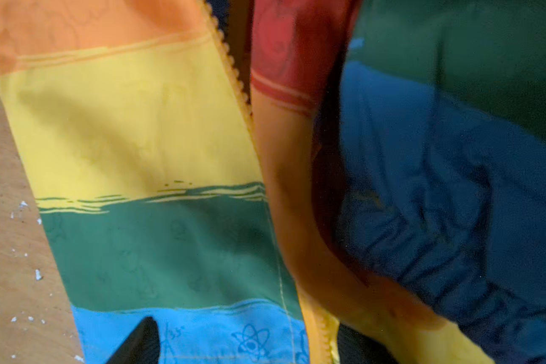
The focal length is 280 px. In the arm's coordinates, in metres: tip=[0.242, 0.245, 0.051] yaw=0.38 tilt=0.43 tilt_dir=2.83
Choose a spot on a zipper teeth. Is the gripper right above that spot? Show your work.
Zipper teeth: at (221, 41)
Going straight down, the gripper lands at: (259, 289)
Gap right in the image ≈ -0.013 m
Gap up in the image ≈ 0.089 m
Image right, in the arm's axes = (cos(yaw), sin(yaw)) = (cos(0.38), sin(0.38)) = (0.929, 0.371)
Image up, in the arm's axes = (-sin(yaw), cos(yaw)) = (-0.371, 0.929)
Move = gap right × image right + gap up × image up = -0.013 × (0.929, 0.371) + 0.089 × (-0.371, 0.929) = (-0.045, 0.078) m
Goal = tip + move = (0.242, 0.245) + (-0.045, 0.078) = (0.197, 0.323) m
Distance to move = √((-0.045)² + 0.078²) = 0.090 m
Lined up (within 0.02 m)? 0.090 ≥ 0.02, so no
